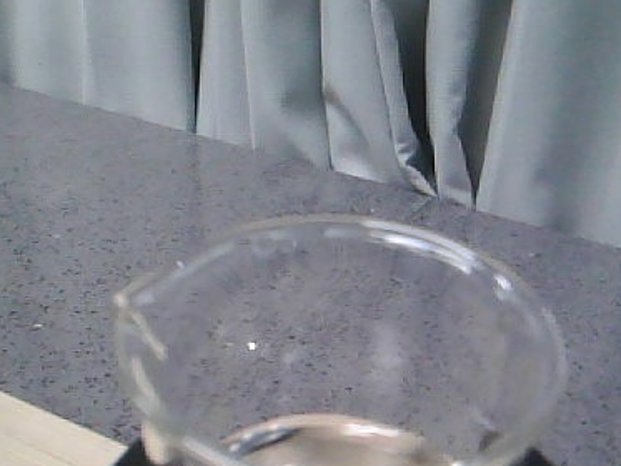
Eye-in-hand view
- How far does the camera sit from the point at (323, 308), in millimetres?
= 103
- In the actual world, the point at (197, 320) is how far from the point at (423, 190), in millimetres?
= 469
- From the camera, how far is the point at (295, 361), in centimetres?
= 11
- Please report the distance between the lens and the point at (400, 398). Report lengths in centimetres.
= 12
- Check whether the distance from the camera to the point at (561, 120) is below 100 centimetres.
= Yep.
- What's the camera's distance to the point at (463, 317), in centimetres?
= 10
